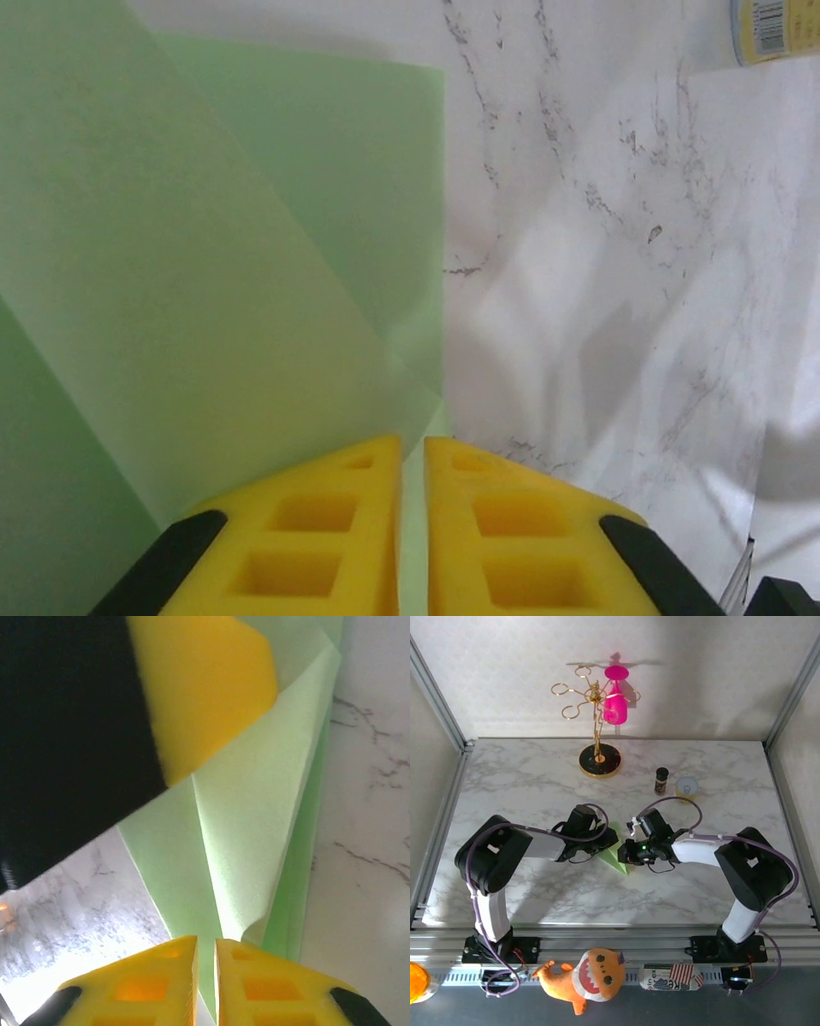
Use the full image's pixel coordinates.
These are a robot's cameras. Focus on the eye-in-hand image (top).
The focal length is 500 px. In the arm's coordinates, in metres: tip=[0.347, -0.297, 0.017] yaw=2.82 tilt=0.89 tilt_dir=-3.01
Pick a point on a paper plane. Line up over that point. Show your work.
Paper plane: at (192, 257)
Spot straight below the gripper: (398, 455)
Error right in the image: about -0.038 m
Error up in the image: about 0.041 m
Image right, in the arm's axes = (cos(yaw), sin(yaw)) = (cos(2.82), sin(2.82)) = (-0.949, 0.316)
Image up, in the arm's axes = (-sin(yaw), cos(yaw)) = (-0.316, -0.949)
Move = error right * image right + error up * image up = -0.038 * (-0.949, 0.316) + 0.041 * (-0.316, -0.949) = (0.023, -0.051) m
New position = tip + move = (0.347, -0.297) + (0.023, -0.051) = (0.370, -0.348) m
Distance to move = sqrt(0.023^2 + (-0.051)^2) = 0.056 m
Lined up before moving (within 0.02 m)? 0.056 >= 0.02, so no
